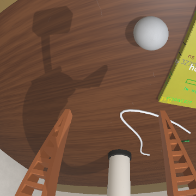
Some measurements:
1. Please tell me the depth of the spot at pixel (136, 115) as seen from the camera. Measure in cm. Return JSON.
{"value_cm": 38.8}
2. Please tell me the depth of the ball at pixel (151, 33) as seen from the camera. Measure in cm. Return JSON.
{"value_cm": 19.0}
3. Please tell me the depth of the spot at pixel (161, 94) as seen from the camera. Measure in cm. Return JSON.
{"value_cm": 31.6}
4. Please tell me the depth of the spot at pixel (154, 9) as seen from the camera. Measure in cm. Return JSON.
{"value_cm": 21.0}
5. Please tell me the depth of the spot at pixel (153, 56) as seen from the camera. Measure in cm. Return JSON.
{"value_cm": 27.0}
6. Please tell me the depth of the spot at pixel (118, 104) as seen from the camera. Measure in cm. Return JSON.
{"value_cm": 36.9}
